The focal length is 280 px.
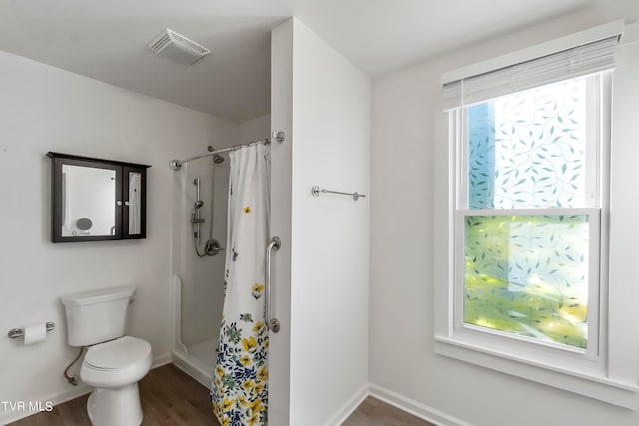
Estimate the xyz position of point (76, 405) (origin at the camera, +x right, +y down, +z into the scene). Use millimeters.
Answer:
(-1670, 1324, 1901)

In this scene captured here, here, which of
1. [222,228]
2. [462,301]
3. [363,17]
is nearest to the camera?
[363,17]

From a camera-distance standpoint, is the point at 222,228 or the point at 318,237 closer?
the point at 318,237

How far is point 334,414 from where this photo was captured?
5.72 feet

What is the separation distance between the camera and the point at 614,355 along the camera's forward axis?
127cm

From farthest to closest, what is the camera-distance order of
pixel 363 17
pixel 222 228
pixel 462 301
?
pixel 222 228 → pixel 462 301 → pixel 363 17

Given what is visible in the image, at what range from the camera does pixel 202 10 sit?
4.50 feet

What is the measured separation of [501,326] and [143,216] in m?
2.67

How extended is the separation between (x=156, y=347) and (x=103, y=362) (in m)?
0.80

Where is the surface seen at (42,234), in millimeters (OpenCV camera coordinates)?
(-1853, 147, 1852)

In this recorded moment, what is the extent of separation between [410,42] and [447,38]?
0.67 ft

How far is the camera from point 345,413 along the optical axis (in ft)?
5.96

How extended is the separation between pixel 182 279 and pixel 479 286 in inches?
94.3

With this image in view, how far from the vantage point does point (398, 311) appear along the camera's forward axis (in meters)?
1.93

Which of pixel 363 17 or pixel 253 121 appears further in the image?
pixel 253 121

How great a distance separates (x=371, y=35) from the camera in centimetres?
158

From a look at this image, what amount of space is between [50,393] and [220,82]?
8.12 feet

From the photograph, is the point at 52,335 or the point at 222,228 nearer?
the point at 52,335

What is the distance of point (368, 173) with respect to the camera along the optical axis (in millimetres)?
2057

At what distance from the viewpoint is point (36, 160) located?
1.83m

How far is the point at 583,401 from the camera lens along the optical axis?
135 centimetres

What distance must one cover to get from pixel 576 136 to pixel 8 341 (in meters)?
3.50

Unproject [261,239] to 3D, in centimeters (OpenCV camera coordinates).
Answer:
(-35, 16, 167)
